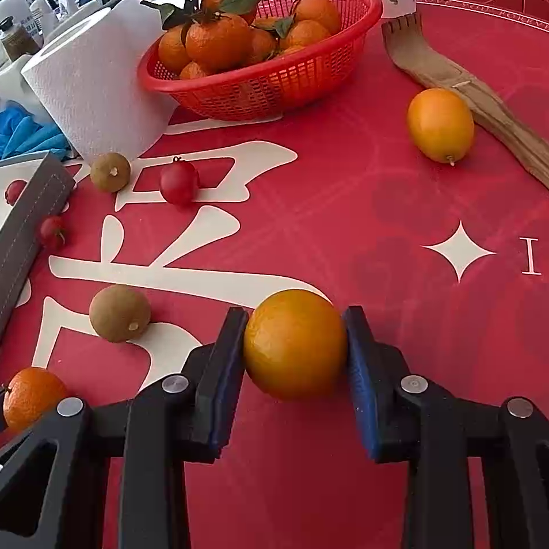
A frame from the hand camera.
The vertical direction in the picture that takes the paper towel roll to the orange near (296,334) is down.
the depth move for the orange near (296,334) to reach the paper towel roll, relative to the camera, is farther
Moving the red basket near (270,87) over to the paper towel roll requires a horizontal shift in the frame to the left.
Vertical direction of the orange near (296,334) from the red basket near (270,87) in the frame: down
